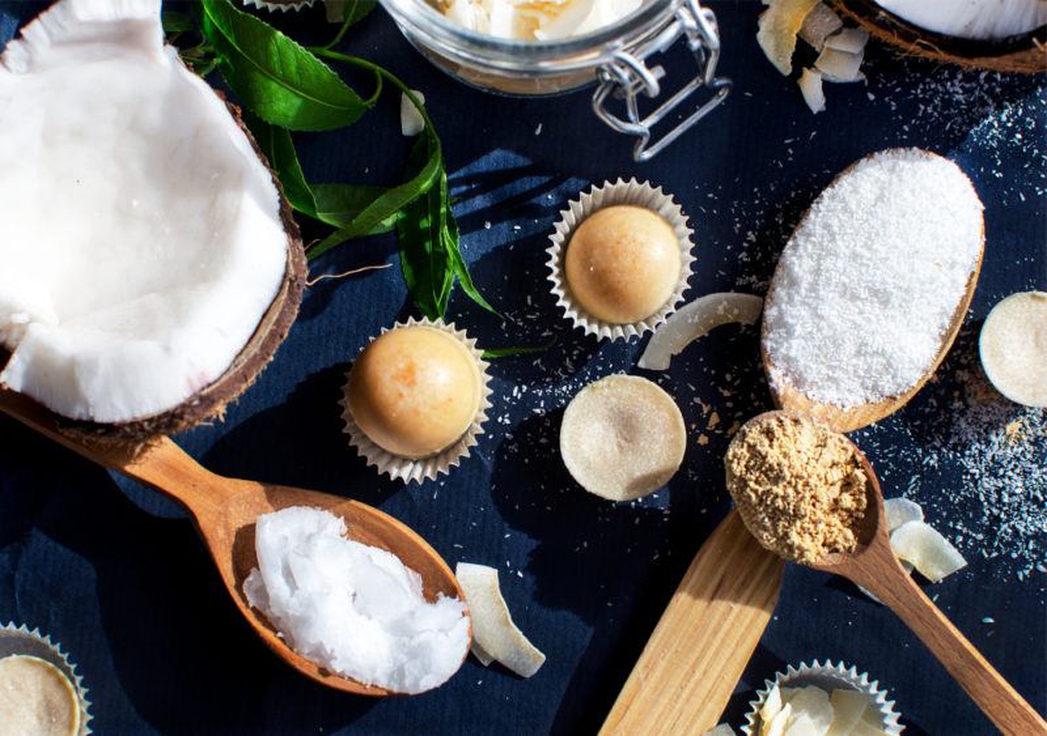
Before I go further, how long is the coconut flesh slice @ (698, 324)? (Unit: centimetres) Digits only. 3.7
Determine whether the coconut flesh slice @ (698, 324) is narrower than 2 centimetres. Yes
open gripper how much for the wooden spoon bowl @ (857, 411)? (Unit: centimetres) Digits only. 6.0
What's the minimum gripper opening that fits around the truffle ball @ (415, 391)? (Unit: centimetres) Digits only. 3.4
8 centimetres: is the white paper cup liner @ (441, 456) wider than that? No
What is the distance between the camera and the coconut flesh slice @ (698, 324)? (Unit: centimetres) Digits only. 41.9
